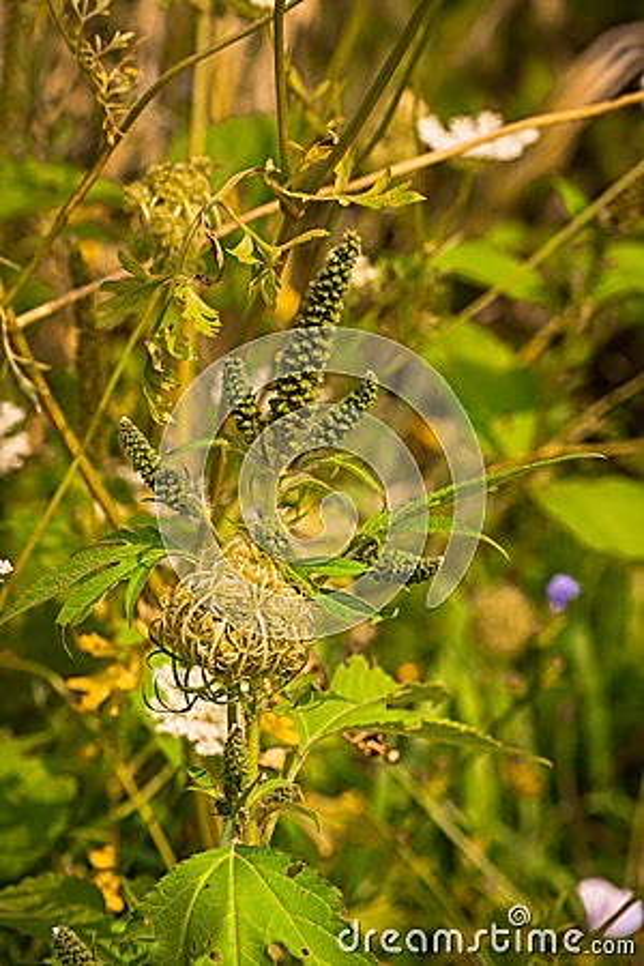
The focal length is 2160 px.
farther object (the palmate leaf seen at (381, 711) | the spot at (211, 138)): The spot at (211, 138).
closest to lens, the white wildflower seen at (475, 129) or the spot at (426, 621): The white wildflower seen at (475, 129).
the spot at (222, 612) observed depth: 0.86 m.
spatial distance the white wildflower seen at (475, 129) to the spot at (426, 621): 0.47 m.
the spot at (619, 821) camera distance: 1.52 m.
